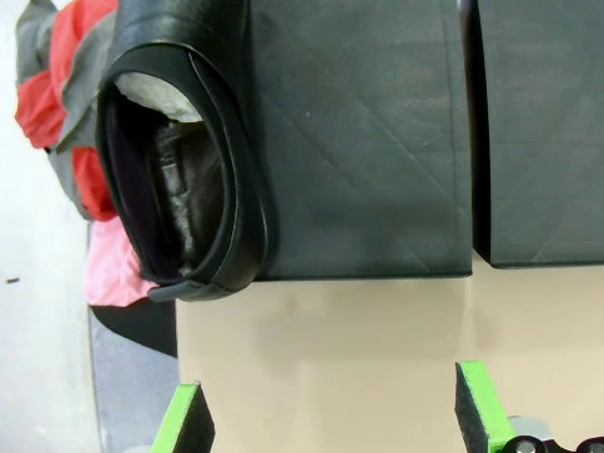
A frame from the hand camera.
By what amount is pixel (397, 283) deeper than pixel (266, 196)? approximately 2.0 in
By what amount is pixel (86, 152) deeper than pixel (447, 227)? approximately 16.8 in
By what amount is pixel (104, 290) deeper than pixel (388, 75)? approximately 25.9 in
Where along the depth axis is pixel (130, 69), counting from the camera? approximately 7.4 in
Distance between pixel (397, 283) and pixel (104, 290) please approximately 30.6 in
